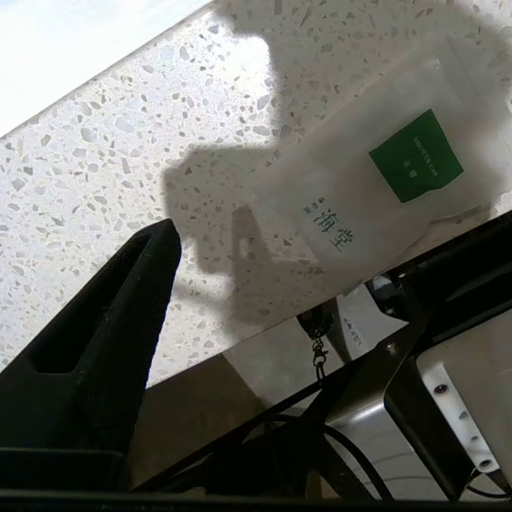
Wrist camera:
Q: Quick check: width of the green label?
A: 2.9 cm
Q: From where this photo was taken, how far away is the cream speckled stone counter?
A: 19.9 cm
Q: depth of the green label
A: 19.4 cm
